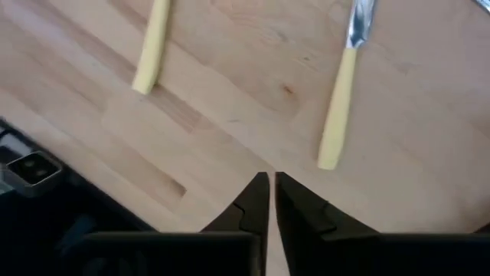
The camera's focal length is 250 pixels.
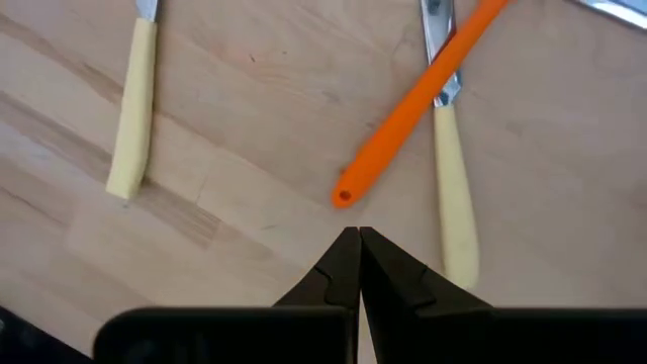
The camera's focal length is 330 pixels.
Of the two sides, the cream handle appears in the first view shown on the right.
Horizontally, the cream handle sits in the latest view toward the left.
